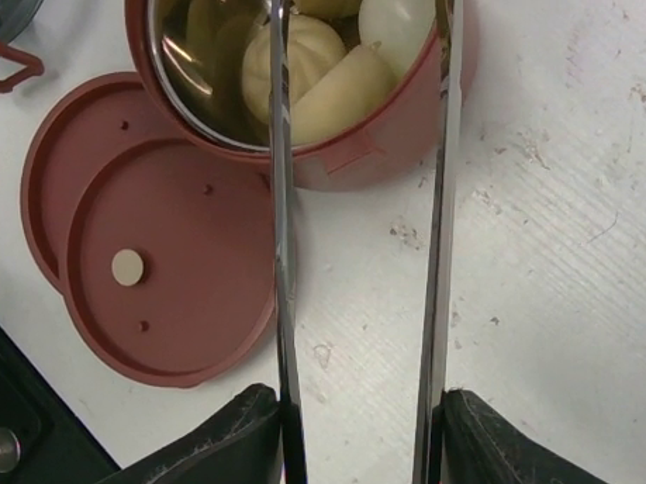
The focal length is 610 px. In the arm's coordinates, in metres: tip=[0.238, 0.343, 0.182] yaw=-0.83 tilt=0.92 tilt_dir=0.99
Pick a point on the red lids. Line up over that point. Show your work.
Red lids: pixel (159, 253)
Where the gripper would land: (468, 360)
Offset right in the image ≈ -0.178 m
Offset up in the image ≈ 0.059 m
Image right, in the arm's axes = (cos(yaw), sin(yaw)) = (cos(-0.83), sin(-0.83)) = (0.675, -0.738)
Image up, in the arm's axes = (-sin(yaw), cos(yaw)) = (0.738, 0.675)
Move = offset right * image right + offset up * image up = -0.178 * (0.675, -0.738) + 0.059 * (0.738, 0.675) = (-0.077, 0.171) m
New position = tip + move = (0.238, 0.343) + (-0.077, 0.171) = (0.161, 0.514) m
Distance to move = sqrt((-0.077)^2 + 0.171^2) = 0.188 m
Lined up already (within 0.02 m)? 0.188 >= 0.02, so no
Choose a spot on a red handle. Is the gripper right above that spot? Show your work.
Red handle: pixel (27, 72)
Where the gripper would land: (468, 360)
Offset right in the image ≈ -0.275 m
Offset up in the image ≈ 0.176 m
Image right, in the arm's axes = (cos(yaw), sin(yaw)) = (cos(-0.83), sin(-0.83)) = (0.675, -0.738)
Image up, in the arm's axes = (-sin(yaw), cos(yaw)) = (0.738, 0.675)
Move = offset right * image right + offset up * image up = -0.275 * (0.675, -0.738) + 0.176 * (0.738, 0.675) = (-0.056, 0.322) m
New position = tip + move = (0.238, 0.343) + (-0.056, 0.322) = (0.182, 0.665) m
Distance to move = sqrt((-0.056)^2 + 0.322^2) = 0.327 m
Lined up (within 0.02 m)? 0.327 >= 0.02, so no
